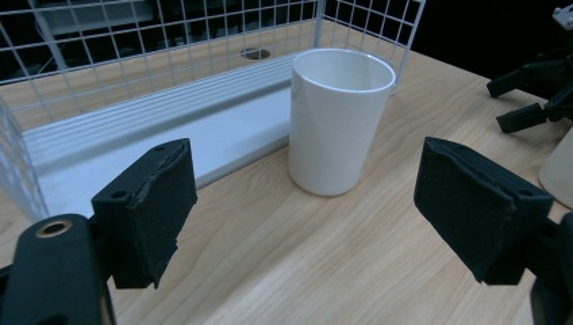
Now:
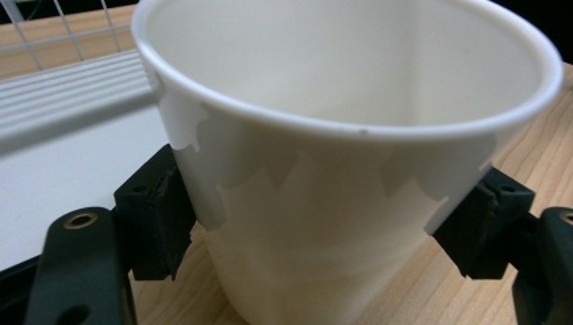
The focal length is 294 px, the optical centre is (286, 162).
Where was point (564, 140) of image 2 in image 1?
[472, 124]
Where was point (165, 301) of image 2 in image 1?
[270, 182]
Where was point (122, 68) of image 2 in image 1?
[219, 85]
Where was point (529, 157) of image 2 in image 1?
[449, 132]
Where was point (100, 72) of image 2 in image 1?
[208, 87]
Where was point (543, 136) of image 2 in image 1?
[461, 121]
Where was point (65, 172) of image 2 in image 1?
[212, 133]
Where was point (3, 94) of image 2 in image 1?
[165, 98]
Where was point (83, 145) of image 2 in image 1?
[214, 122]
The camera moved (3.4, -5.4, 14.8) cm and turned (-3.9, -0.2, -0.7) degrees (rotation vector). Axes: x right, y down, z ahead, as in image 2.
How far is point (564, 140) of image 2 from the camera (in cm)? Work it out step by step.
In image 1: (472, 124)
Lens distortion: small
Corrected for the turn = (472, 124) rotated by (3.9, 0.2, 0.7) degrees = (476, 106)
Disparity in x = 476 - 564 = -88 px
Pixels from centre = 476 - 286 = 190 px
Depth = (focal length * move right - pixels from centre * move ahead) / disparity = (294 * 3.4 - 190 * 14.8) / (-88) = (999.6 - 2812) / (-88) = -1812.4 / (-88) = 20.6 cm
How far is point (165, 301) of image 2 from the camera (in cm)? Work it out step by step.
In image 1: (270, 182)
Lens distortion: small
Corrected for the turn = (270, 182) rotated by (3.9, 0.2, 0.7) degrees = (271, 162)
Disparity in y = 162 - 301 = -139 px
Pixels from centre = 162 - 162 = 0 px
Depth = (focal length * move down - pixels from centre * move ahead) / disparity = (294 * (-5.4) - 0 * 14.8) / (-139) = (-1587.6 - 0) / (-139) = -1587.6 / (-139) = 11.4 cm
